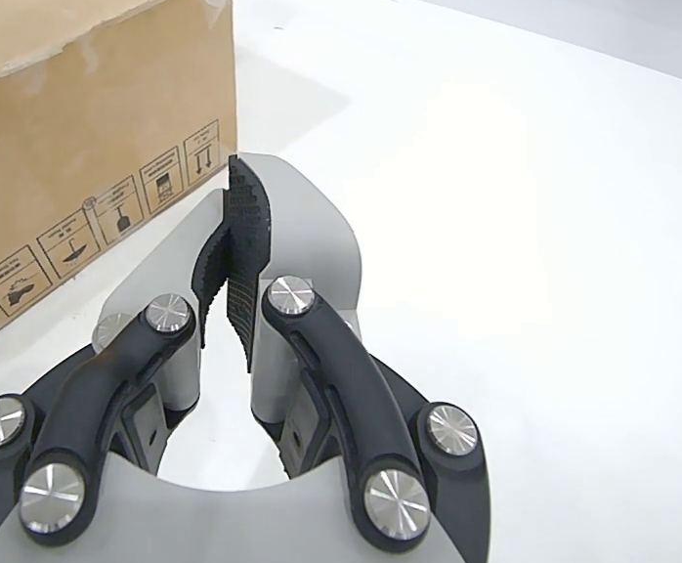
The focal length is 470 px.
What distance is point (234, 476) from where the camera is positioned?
25.3 cm

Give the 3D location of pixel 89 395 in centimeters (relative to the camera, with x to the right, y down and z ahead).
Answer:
(-3.9, 1.8, 7.0)

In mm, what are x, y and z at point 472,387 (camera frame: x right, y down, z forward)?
(68, 59, 294)

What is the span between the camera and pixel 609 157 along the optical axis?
1.356 feet

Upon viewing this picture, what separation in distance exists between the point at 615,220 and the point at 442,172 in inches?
5.01

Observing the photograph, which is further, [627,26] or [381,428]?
[627,26]

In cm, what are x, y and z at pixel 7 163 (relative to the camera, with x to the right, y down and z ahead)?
(-16.2, -5.2, 19.4)

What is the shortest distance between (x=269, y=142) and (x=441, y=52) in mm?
227

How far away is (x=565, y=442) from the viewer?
0.938 feet

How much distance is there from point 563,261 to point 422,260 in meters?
0.10

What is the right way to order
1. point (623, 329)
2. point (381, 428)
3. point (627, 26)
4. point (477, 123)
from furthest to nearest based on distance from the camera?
point (627, 26)
point (477, 123)
point (623, 329)
point (381, 428)

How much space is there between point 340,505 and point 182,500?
0.068 feet

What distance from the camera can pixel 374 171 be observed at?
1.233ft

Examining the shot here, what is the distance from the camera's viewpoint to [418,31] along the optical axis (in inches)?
19.45

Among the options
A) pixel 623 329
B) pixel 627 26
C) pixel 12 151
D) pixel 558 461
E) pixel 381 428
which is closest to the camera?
pixel 381 428

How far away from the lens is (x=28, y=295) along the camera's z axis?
0.869ft

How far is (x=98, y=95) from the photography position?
211 mm

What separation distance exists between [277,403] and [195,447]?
0.18 meters

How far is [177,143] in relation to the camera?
0.934 ft

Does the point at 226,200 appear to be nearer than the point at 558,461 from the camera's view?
Yes

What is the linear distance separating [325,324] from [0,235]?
8.71 inches

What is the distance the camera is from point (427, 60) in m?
0.47

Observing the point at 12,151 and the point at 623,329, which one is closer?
the point at 12,151
